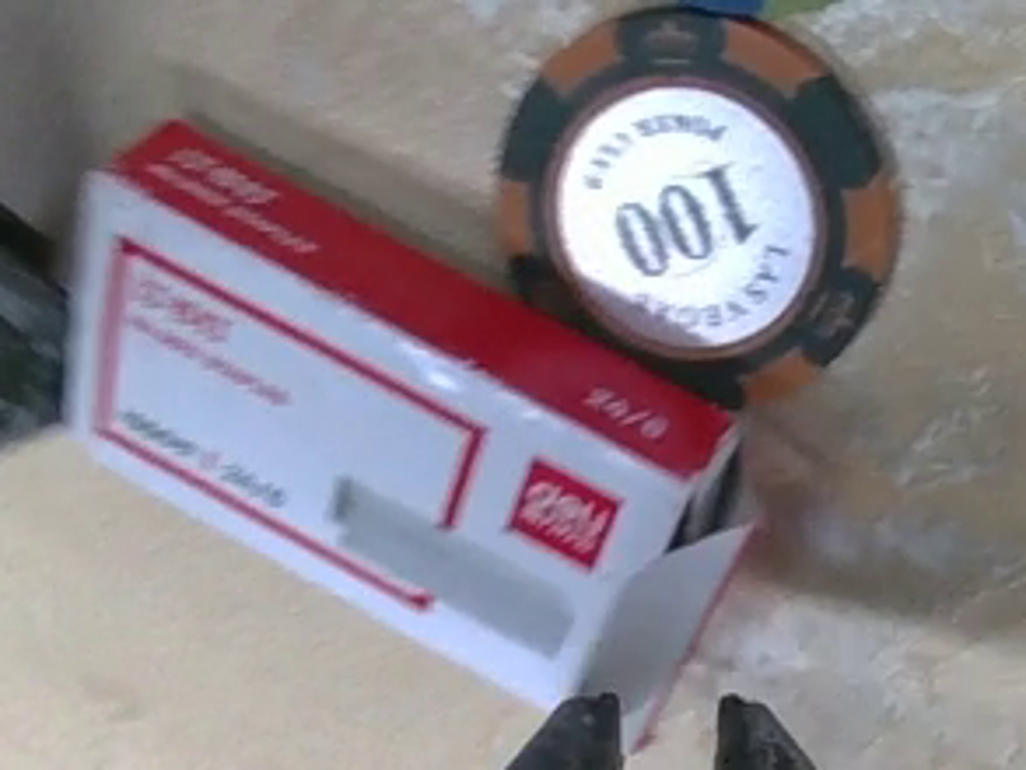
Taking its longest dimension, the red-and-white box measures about 74 mm.
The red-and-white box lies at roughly 153 mm from the camera.
